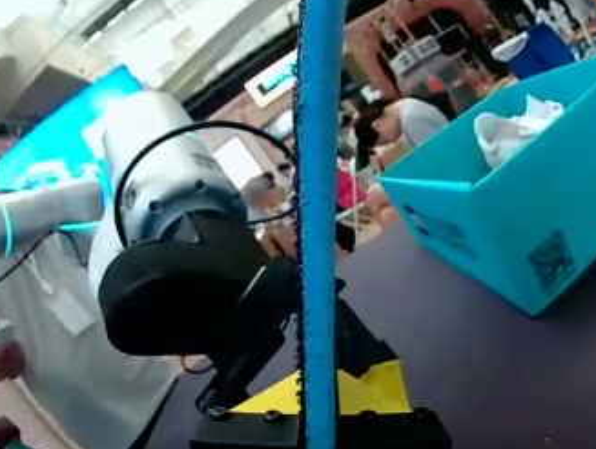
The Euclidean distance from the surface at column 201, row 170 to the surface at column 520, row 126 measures 41.3 cm.
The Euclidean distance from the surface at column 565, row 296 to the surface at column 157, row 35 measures 660.2 cm.
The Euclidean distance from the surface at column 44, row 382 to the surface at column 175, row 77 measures 641.1 cm.
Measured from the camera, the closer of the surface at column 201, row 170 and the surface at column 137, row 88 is the surface at column 201, row 170.
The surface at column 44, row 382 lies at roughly 67.2 cm from the camera.
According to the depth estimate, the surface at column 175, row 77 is 616.0 cm from the camera.
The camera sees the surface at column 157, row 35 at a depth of 547.6 cm.
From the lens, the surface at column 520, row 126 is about 44.0 cm away.
